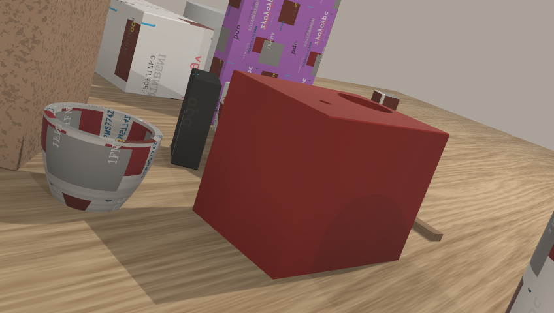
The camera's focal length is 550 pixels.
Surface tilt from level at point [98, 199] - 67°
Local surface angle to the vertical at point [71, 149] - 7°
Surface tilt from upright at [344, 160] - 0°
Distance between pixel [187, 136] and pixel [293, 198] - 4.5 in
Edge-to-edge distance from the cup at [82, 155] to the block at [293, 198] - 0.9 in
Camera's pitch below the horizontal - 15°
